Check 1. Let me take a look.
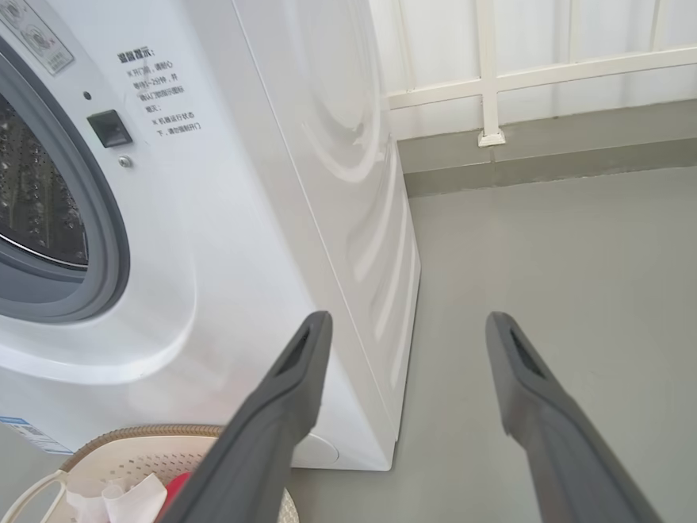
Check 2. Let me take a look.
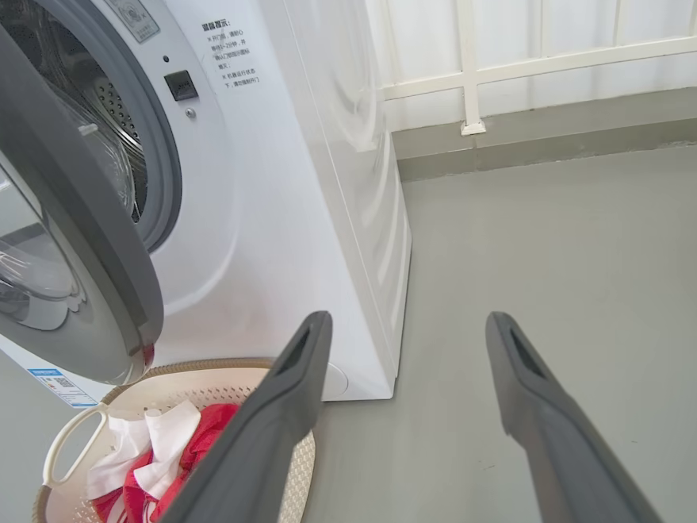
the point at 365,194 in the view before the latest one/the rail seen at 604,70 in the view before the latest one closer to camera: The point at 365,194 in the view before the latest one
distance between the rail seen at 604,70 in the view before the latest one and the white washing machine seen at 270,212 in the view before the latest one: 119.5 cm
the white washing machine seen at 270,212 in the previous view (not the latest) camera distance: 30.3 cm
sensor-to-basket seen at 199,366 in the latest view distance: 63.0 cm
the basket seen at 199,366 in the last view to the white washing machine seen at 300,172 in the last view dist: 38.3 cm
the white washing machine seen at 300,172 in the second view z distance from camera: 41.0 cm
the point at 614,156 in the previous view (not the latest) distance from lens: 104.2 cm
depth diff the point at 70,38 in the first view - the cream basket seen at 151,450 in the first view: -28.3 cm
